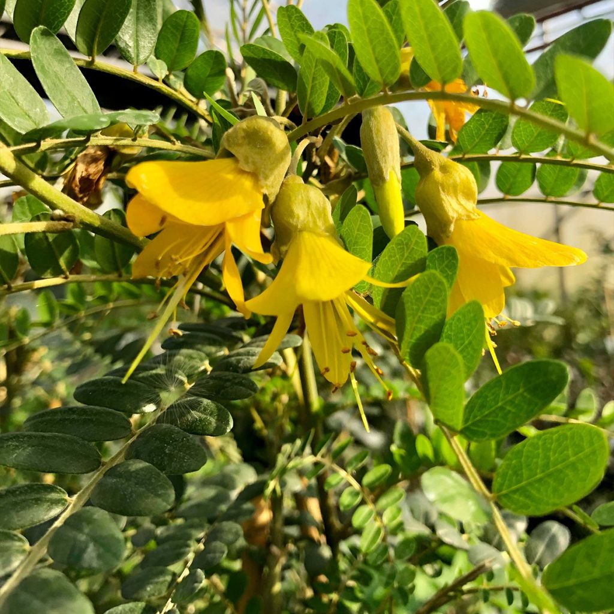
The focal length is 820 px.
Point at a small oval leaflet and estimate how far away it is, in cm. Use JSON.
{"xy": [81, 423], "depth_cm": 15.3}
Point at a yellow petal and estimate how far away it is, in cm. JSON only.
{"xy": [198, 189], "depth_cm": 14.8}
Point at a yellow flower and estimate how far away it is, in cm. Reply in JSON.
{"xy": [207, 211], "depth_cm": 14.6}
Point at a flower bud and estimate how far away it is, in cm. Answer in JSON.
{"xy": [384, 166], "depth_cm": 16.3}
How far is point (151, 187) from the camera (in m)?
0.141
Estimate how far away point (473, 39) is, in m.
0.127
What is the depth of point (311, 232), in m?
0.155
